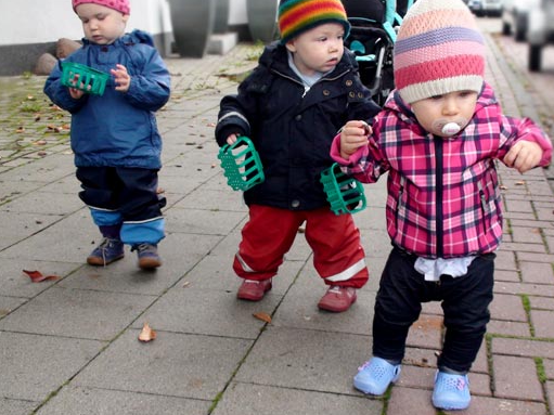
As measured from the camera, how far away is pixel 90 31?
3.63 m

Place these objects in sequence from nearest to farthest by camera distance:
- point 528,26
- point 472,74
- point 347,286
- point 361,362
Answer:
point 528,26 → point 472,74 → point 361,362 → point 347,286

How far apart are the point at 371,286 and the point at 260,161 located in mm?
945

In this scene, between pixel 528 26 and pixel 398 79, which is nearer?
pixel 528 26

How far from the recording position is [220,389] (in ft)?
9.01

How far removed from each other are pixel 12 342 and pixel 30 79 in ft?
3.82

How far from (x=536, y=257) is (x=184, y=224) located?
2236 millimetres

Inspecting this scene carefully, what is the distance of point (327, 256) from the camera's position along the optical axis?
11.4ft

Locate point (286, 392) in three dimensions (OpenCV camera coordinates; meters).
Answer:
(0.04, 0.71, 2.72)

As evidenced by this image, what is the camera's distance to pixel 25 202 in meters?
5.32

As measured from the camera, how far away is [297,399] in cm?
267

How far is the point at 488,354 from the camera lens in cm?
300

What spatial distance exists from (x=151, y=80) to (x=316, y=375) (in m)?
1.76

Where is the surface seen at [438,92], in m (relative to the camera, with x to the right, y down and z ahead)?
(0.52, -0.37, 2.29)

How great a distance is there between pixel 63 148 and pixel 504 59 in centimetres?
562

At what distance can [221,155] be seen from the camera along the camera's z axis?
316 centimetres

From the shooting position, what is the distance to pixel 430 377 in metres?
2.85

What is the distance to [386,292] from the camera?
270 centimetres

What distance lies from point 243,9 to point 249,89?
15056 millimetres

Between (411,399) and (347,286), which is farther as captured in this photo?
(347,286)

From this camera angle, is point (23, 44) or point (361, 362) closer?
point (23, 44)

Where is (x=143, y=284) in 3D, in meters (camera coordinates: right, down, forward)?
(-0.71, 0.41, 3.82)

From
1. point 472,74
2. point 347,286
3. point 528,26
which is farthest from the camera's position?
point 347,286
